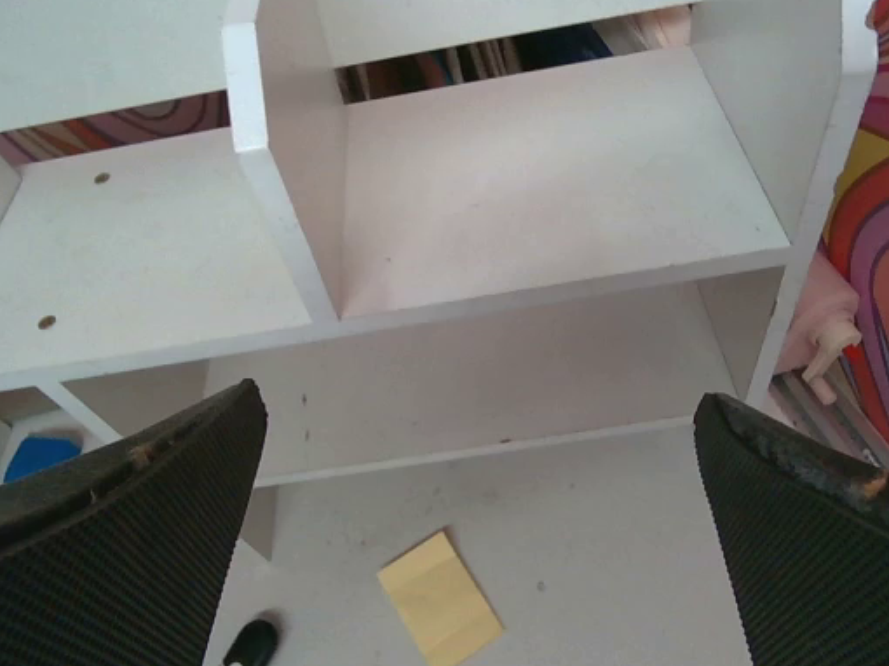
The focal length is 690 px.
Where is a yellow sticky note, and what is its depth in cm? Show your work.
Pixel: (450, 621)
Edges: (406, 552), (470, 654)
Size in pixels = sqrt((470 - 406)^2 + (654 - 552)^2) = 120 px
True size: about 7.6 cm
Distance = focal length * true size / size in pixels = 690 * 7.6 / 120 = 43.7 cm
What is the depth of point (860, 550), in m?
0.086
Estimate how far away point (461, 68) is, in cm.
47.8
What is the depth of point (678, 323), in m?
0.408
